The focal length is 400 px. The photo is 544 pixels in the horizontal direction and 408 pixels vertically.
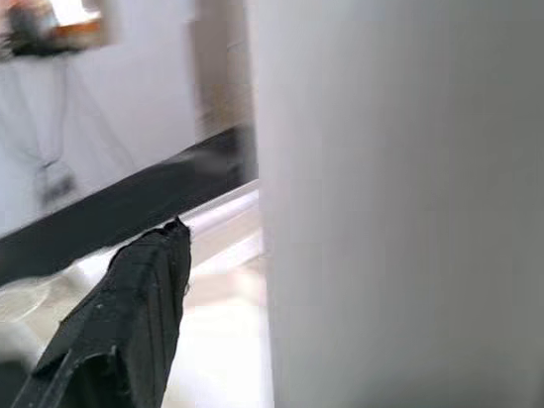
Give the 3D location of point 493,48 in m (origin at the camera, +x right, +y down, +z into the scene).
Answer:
(0.024, -0.017, 0.043)

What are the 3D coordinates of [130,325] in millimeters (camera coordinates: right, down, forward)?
(-23, 20, 65)

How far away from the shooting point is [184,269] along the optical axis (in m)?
0.10

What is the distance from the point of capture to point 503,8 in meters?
0.04

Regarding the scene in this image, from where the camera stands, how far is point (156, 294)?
7.6cm

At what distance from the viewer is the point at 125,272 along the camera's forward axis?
7.7cm

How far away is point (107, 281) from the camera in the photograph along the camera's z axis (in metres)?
0.08

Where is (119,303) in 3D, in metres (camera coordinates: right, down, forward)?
(-0.027, 0.017, 0.069)

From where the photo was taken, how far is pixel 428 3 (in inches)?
1.62

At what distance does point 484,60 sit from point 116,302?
6.6 centimetres

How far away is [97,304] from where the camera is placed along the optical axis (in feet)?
0.23

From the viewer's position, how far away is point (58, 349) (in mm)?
64

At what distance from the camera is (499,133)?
0.149 feet
